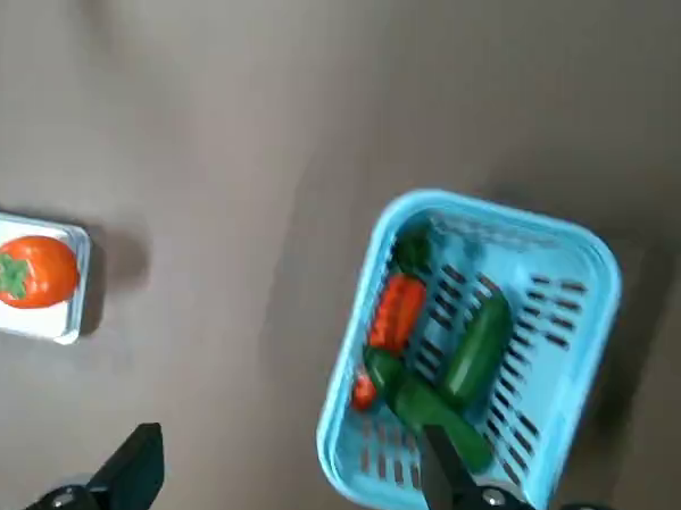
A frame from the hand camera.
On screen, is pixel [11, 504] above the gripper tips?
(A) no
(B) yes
A
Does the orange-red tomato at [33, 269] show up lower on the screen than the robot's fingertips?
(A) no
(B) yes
A
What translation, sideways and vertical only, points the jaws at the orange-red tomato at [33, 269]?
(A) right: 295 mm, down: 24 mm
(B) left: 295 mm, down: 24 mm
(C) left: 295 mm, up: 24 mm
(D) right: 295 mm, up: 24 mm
C
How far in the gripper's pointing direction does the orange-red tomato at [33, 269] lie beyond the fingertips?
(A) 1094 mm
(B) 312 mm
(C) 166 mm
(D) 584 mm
B
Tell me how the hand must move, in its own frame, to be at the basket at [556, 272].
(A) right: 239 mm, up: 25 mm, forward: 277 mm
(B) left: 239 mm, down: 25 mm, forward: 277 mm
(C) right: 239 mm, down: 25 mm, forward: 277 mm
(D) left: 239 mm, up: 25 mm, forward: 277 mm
A
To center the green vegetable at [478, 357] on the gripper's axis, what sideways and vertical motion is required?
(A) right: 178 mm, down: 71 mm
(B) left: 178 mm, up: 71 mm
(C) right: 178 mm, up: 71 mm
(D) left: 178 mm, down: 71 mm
A
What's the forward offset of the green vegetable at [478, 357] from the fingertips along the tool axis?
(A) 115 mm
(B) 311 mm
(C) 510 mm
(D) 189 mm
B
